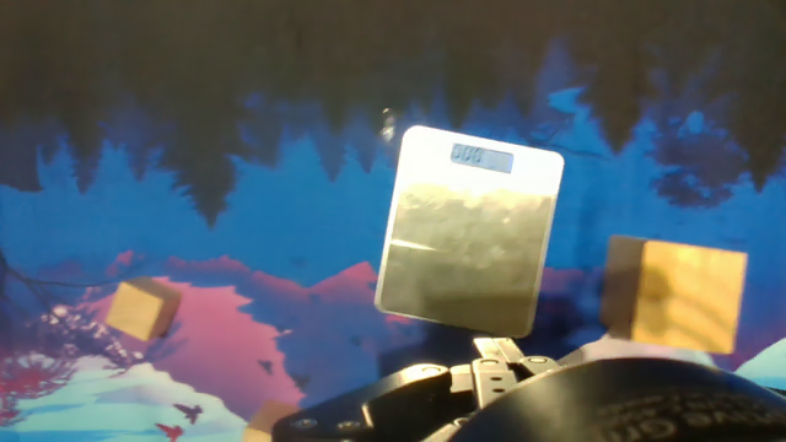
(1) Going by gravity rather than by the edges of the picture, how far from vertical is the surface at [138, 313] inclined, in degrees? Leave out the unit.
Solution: 85
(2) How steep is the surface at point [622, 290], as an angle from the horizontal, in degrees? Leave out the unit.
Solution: 88
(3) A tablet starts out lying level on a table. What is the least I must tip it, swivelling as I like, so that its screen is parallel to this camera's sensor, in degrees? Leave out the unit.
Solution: 3
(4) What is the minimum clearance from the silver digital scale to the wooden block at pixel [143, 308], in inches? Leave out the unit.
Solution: 5
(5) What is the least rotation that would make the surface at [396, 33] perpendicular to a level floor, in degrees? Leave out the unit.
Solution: 90
